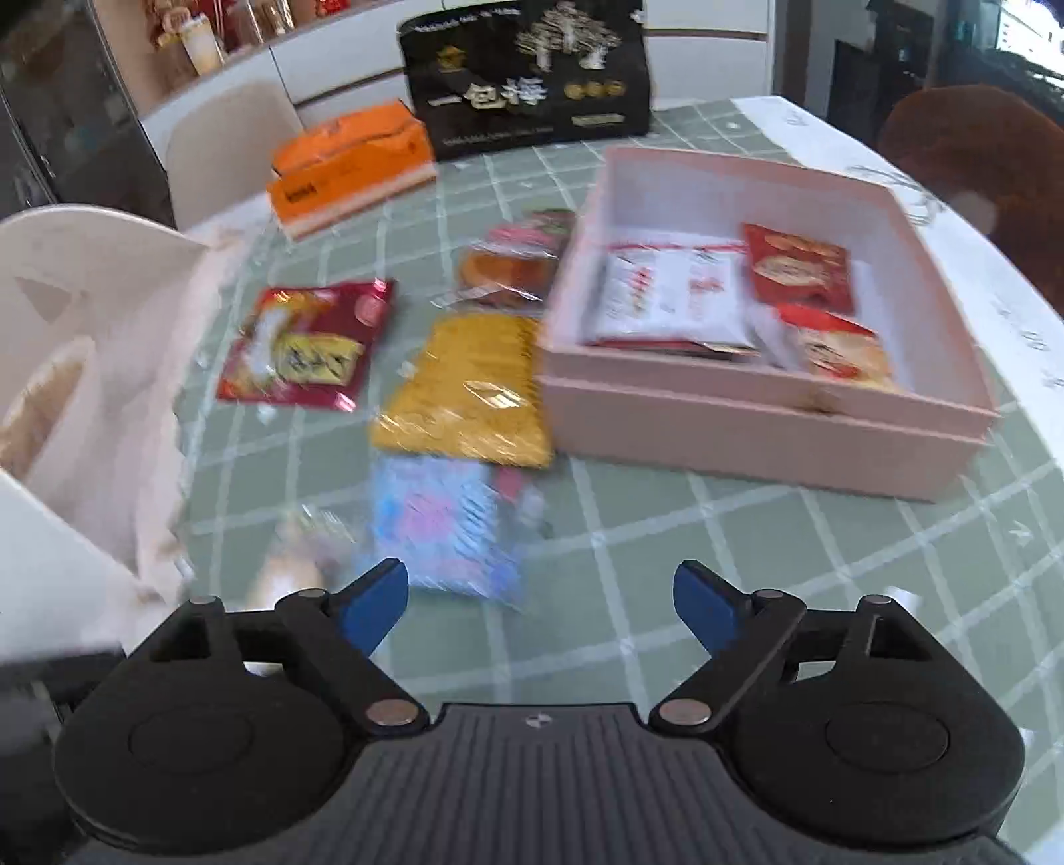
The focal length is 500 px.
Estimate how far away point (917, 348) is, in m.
0.213
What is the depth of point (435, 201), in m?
0.386
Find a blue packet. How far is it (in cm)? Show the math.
Pixel: (445, 525)
Endpoints: (371, 509), (531, 539)
Apparent size = √((531 - 371)² + (539 - 509)²) = 163 px
True size ≈ 7.3 cm
Distance = focal length · true size / apparent size = 500 · 7.3 / 163 = 22.4 cm
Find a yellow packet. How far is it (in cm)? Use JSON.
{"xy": [465, 393], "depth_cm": 22.9}
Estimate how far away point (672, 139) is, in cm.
41.9
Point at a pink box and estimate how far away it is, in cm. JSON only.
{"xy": [764, 426], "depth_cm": 17.9}
